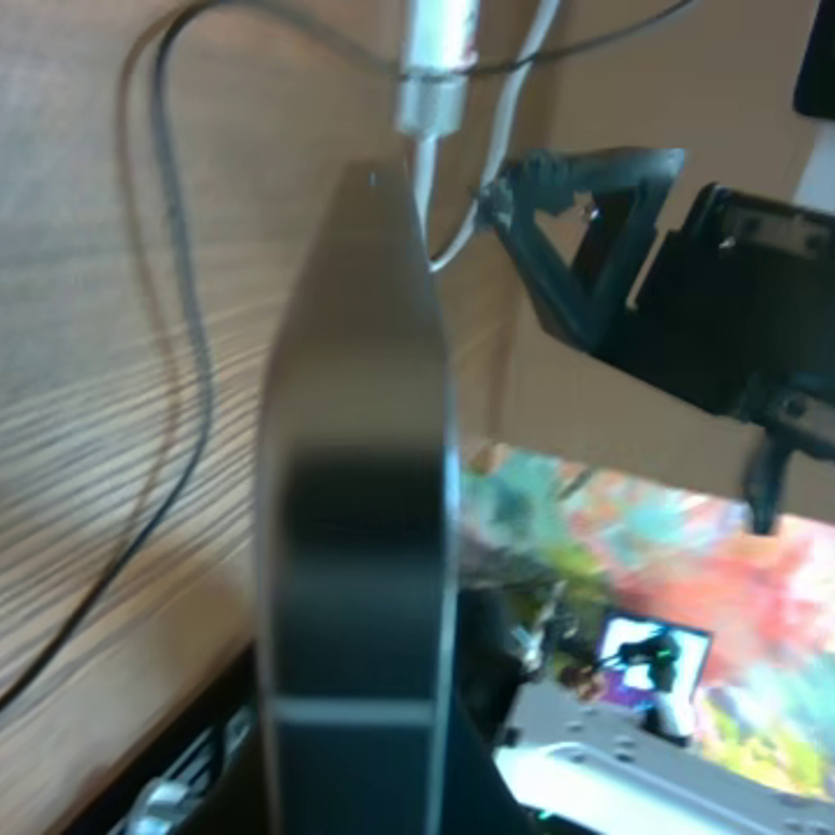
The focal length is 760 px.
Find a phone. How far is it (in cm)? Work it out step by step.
Location: (362, 490)
Endpoints: (256, 503), (456, 495)
Span in pixels = √((456 - 256)² + (503 - 495)²) = 200 px
Physical span ≈ 1.4 cm
Depth = focal length × physical span / span in pixels = 760 × 1.4 / 200 = 5.3 cm
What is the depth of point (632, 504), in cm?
240.7
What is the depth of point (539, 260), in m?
0.219
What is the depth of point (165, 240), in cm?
31.3
